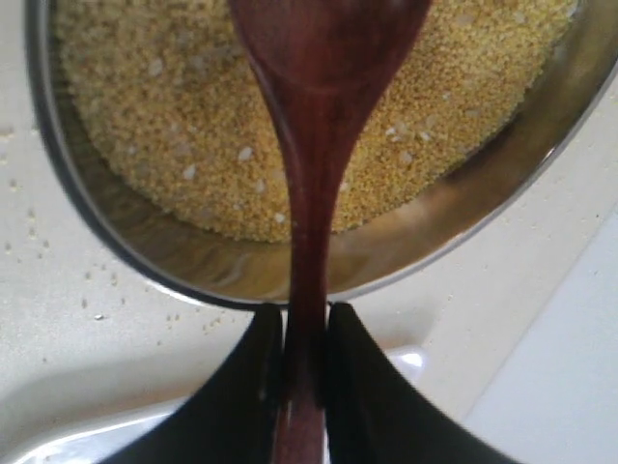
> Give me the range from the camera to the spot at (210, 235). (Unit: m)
0.126 m
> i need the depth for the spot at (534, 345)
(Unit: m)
0.423 m
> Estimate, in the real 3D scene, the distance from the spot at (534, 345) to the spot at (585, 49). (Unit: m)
0.358 m
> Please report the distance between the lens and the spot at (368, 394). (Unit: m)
0.078 m
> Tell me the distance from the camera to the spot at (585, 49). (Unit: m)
0.129 m
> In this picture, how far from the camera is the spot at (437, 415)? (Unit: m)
0.073 m
